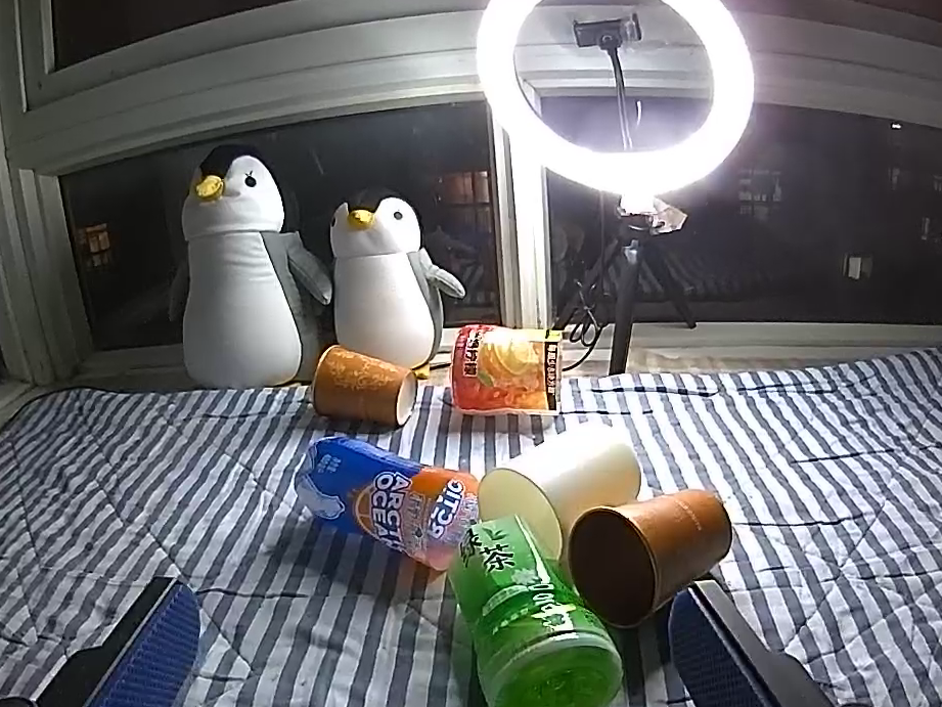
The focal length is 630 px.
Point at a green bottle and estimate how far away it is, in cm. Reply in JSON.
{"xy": [544, 657], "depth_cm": 26.7}
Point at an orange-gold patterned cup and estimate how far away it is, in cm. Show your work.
Position in the image: (368, 389)
Opposite edges: (314, 378), (415, 395)
Apparent size = √((415 − 314)² + (395 − 378)²) = 102 px
Physical size ≈ 9.9 cm
Distance = focal length × physical size ÷ apparent size = 630 × 9.9 ÷ 102 = 61.1 cm
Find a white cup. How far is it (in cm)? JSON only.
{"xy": [584, 468], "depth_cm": 40.1}
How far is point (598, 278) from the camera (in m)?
0.70
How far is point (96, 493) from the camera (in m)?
0.54
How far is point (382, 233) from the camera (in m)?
0.68
